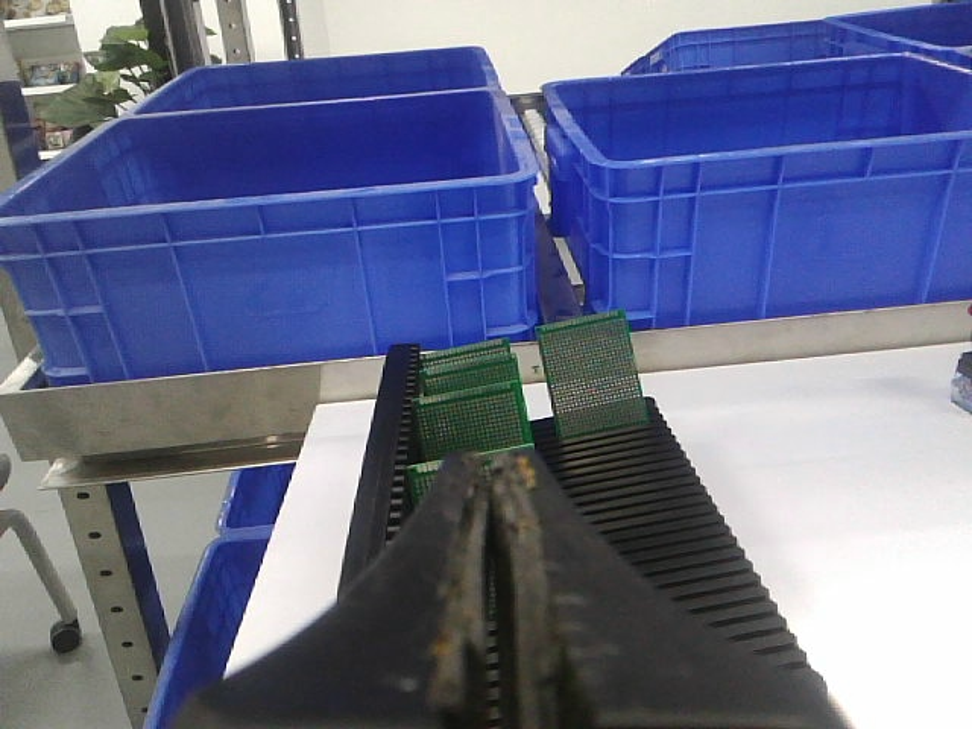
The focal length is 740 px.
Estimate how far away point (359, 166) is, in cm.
84.3
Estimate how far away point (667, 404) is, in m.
0.575
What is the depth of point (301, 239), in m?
0.566
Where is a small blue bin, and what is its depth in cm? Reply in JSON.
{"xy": [436, 69], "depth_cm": 108.5}
